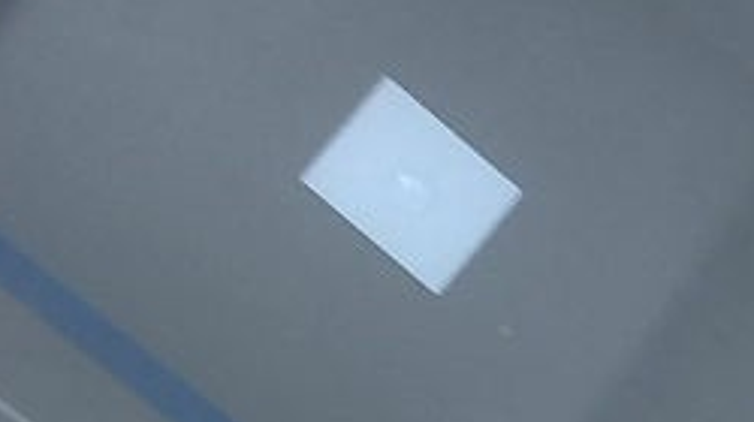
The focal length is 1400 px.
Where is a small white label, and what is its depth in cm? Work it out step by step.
Location: (393, 173)
Edges: (342, 127), (481, 244)
Size in the image = √((481 - 342)² + (244 - 127)²) = 182 px
True size ≈ 4.6 cm
Depth = focal length · true size / size in the image = 1400 · 4.6 / 182 = 35.4 cm
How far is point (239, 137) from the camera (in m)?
0.350
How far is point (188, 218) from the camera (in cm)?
34.8
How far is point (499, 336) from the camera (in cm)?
35.9
